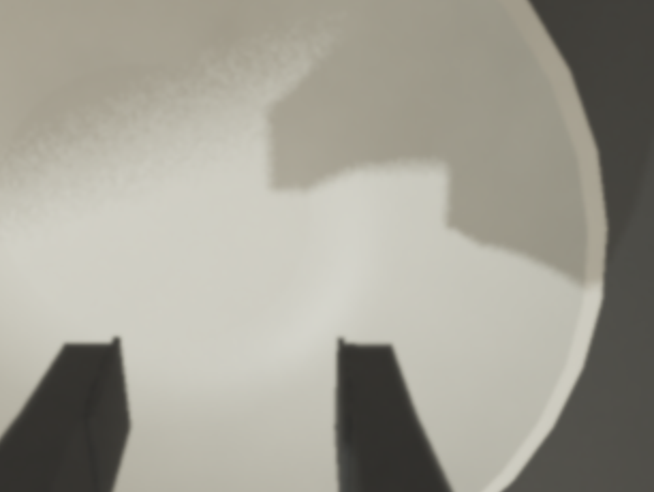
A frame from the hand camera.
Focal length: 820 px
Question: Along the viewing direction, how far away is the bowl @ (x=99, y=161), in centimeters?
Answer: It's 16.9 centimeters away.

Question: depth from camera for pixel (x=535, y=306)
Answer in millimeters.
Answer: 156 millimeters, roughly.

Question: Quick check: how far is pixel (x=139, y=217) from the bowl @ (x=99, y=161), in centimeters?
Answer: I'd say 1.5 centimeters.

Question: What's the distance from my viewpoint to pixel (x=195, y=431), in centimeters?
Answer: Roughly 19.5 centimeters from the viewpoint.

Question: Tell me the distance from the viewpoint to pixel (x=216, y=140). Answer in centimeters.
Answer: Depth: 16.9 centimeters.

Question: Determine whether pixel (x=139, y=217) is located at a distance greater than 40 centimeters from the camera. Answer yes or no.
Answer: no

